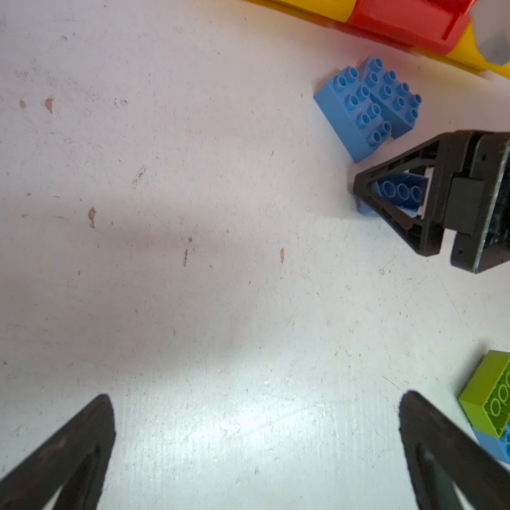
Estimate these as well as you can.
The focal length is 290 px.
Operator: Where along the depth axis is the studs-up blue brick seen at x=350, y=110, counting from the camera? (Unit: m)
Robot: Around 0.225 metres.
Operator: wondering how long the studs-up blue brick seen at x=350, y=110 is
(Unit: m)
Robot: It comes to about 0.061 metres.
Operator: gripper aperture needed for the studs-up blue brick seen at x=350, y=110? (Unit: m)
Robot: Somewhere near 0.037 metres.
